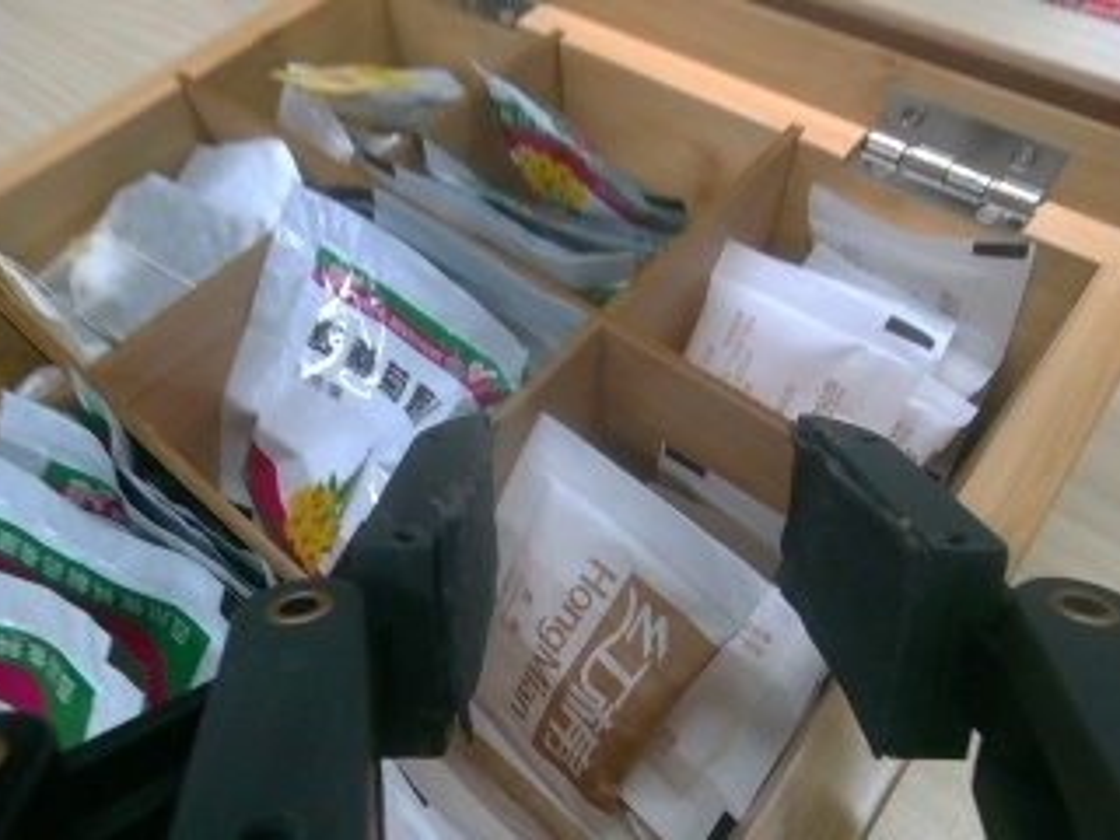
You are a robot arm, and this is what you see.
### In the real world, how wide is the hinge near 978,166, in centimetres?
My estimate is 1.7 cm.

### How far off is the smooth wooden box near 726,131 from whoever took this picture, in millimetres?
About 179 mm.

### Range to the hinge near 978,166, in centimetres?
15.9 cm from the camera.

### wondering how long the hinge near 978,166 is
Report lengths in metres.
It's about 0.037 m long.

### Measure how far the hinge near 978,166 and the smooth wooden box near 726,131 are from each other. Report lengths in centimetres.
About 5.5 cm, straight-line.

